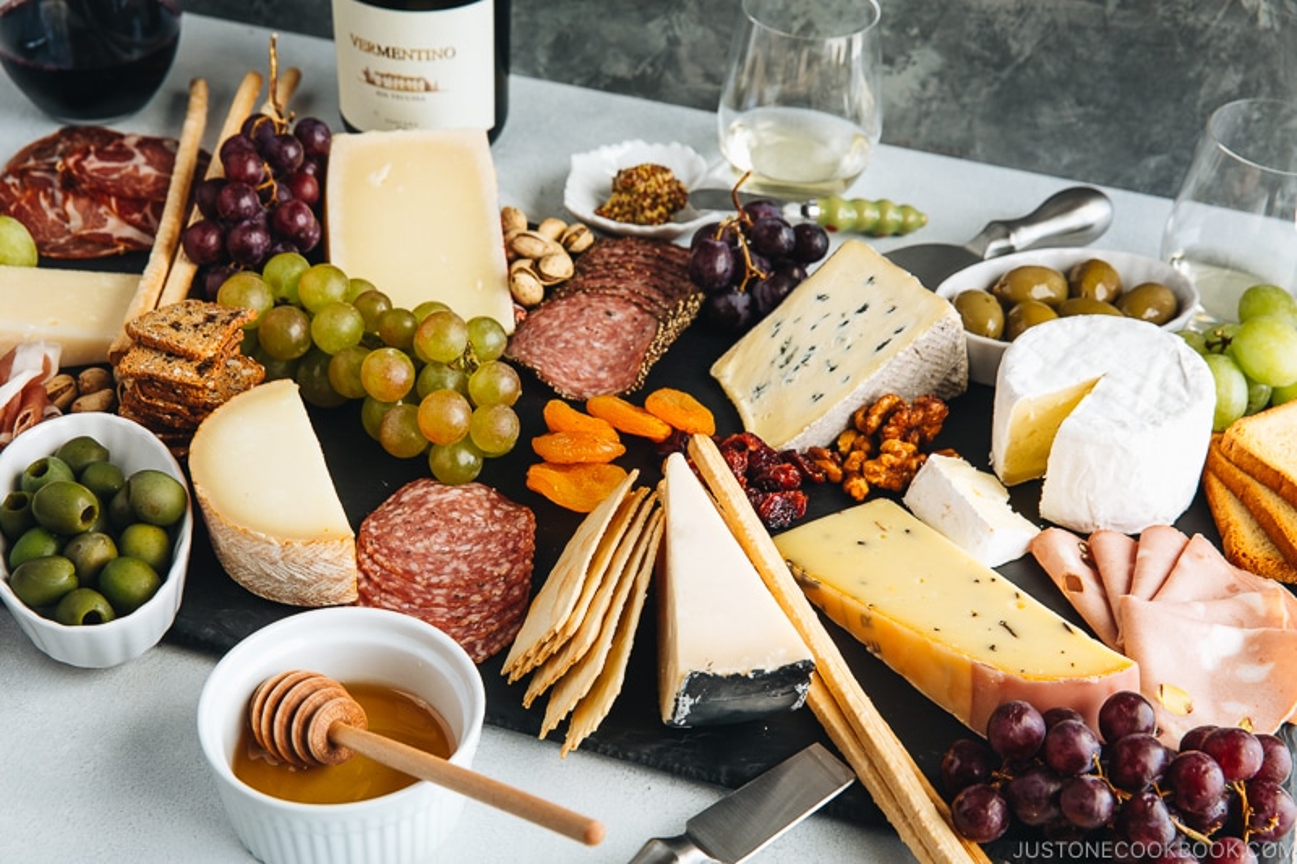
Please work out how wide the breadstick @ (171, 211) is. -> 1 centimeter
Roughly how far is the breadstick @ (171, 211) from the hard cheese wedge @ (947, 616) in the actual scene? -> 38 centimeters
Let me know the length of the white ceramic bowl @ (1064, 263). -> 10 centimeters
